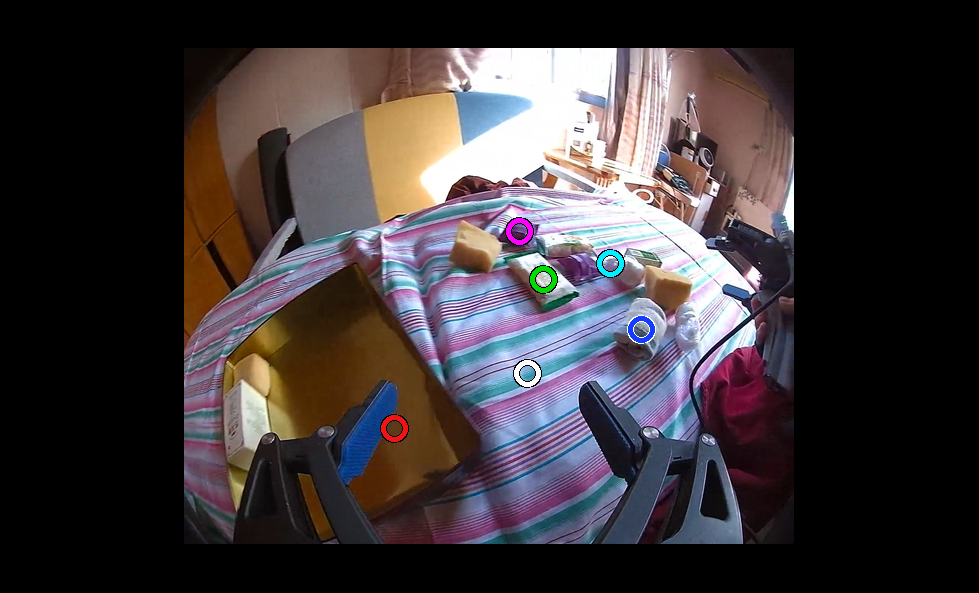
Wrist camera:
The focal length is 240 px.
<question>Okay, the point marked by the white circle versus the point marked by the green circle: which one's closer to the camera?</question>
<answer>the point marked by the white circle</answer>
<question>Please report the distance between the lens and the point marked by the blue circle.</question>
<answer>21.8 centimeters</answer>
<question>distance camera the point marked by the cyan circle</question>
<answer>33.7 centimeters</answer>
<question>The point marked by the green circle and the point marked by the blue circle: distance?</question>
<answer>14.1 centimeters</answer>
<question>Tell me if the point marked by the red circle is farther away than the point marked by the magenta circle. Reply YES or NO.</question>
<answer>NO</answer>
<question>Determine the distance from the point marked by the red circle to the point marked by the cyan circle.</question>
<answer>37.5 centimeters</answer>
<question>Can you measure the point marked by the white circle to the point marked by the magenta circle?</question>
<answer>23.9 centimeters</answer>
